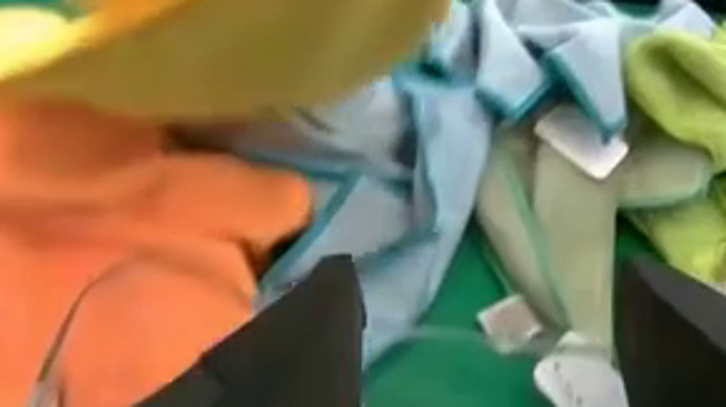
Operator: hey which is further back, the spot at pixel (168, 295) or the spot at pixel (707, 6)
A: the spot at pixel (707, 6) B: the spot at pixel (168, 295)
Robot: A
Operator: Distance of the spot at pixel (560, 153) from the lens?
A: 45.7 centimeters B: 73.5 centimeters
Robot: A
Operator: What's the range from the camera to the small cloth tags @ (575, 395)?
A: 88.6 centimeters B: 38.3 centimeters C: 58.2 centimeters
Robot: B
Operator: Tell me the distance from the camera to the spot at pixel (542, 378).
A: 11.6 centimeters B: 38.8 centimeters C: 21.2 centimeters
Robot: B
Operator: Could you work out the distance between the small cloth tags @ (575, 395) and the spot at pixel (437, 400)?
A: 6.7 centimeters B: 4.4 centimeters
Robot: A
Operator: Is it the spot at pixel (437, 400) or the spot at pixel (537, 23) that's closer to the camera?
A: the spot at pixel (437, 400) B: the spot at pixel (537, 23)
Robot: A
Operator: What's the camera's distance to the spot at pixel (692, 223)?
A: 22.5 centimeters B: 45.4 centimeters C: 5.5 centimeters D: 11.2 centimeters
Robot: B
